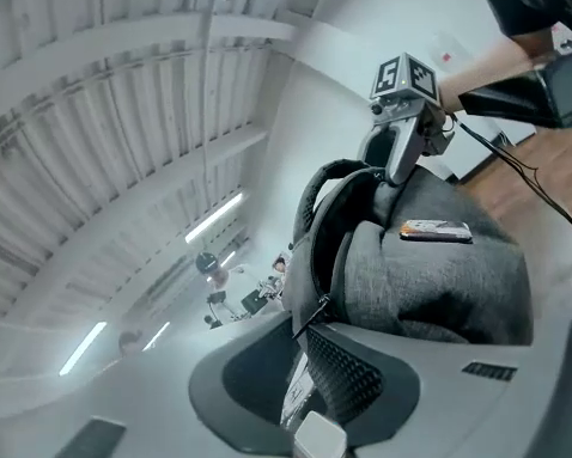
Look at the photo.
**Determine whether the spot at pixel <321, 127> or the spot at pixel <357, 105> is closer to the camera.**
the spot at pixel <357, 105>

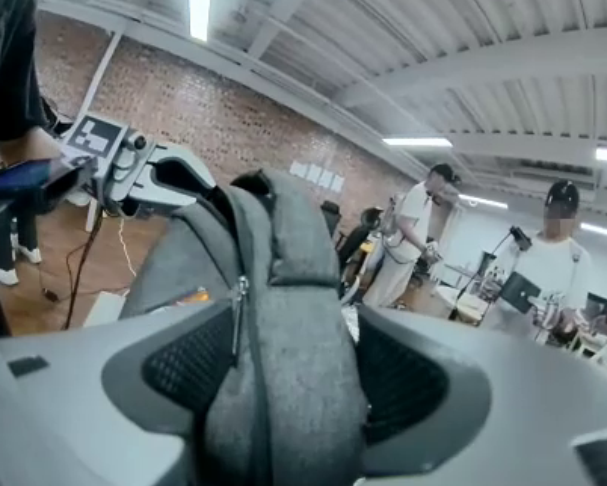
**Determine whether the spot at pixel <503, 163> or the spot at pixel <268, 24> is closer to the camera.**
the spot at pixel <268, 24>

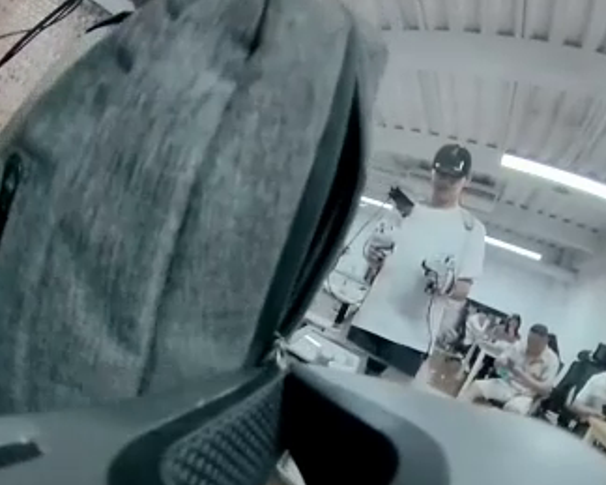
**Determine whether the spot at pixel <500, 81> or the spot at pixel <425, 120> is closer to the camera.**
the spot at pixel <500, 81>

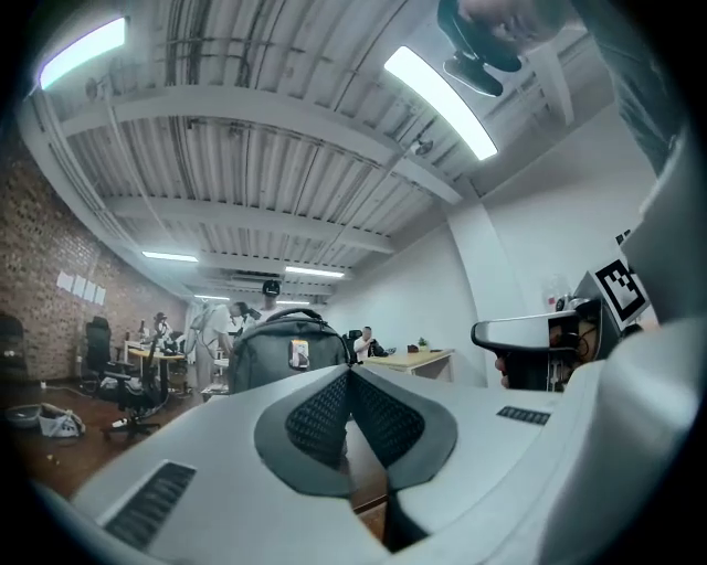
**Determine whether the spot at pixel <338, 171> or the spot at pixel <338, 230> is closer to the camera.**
the spot at pixel <338, 171>

